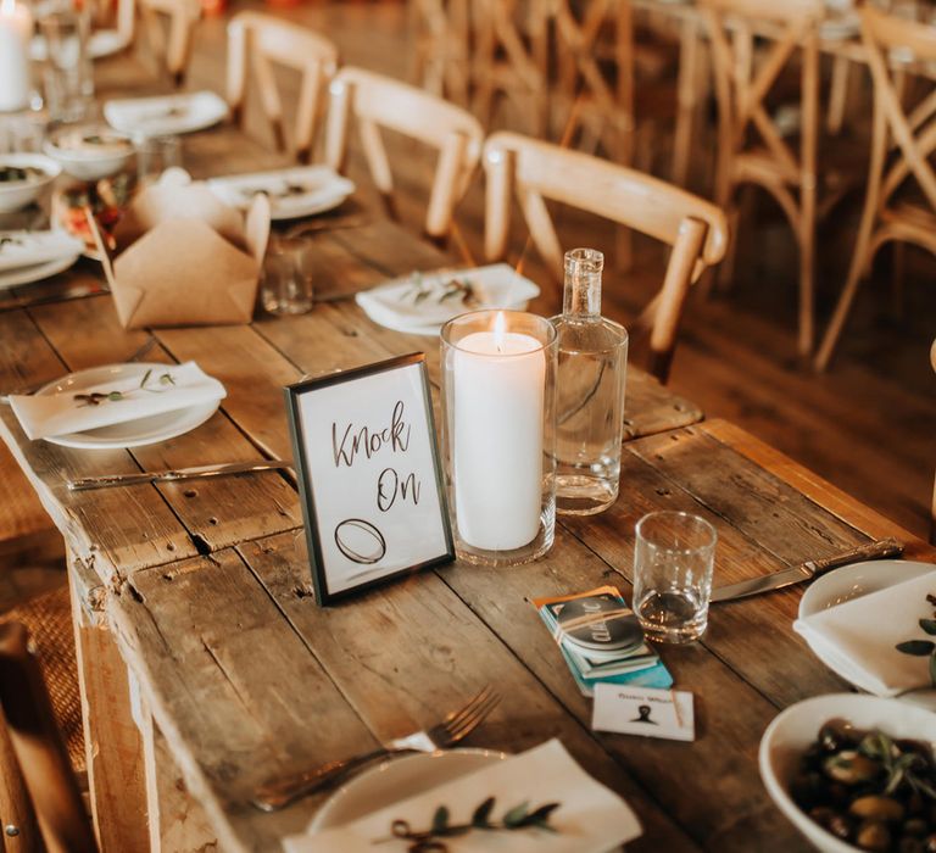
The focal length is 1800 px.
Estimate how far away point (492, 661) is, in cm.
136.7
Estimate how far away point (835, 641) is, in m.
1.341
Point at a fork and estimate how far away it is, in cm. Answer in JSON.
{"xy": [397, 746], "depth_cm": 127.7}
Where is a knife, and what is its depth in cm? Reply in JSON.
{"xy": [178, 474], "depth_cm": 160.9}
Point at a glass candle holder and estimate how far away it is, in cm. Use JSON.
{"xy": [500, 435], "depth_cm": 142.2}
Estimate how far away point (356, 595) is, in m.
1.430
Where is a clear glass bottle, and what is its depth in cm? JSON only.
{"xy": [589, 390], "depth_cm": 159.0}
